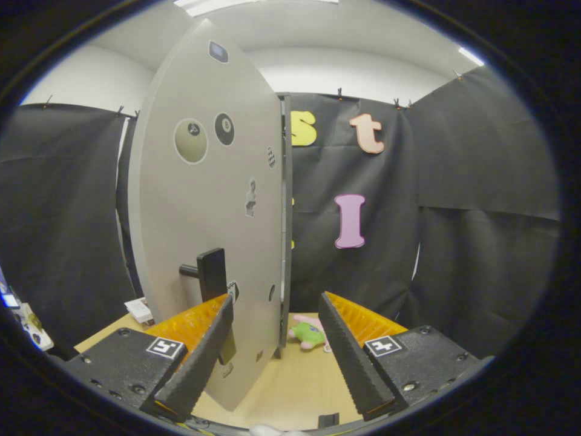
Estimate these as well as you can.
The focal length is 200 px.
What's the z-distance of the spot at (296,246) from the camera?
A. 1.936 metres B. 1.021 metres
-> B. 1.021 metres
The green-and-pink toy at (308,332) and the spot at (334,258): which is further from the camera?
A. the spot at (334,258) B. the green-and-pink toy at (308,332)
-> A. the spot at (334,258)
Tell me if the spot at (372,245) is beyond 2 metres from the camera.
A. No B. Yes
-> A. No
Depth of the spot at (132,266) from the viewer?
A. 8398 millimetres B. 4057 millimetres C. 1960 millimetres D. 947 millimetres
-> D. 947 millimetres
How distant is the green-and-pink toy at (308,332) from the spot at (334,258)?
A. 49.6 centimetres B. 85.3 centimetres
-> A. 49.6 centimetres
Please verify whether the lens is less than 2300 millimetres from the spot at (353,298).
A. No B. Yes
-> B. Yes
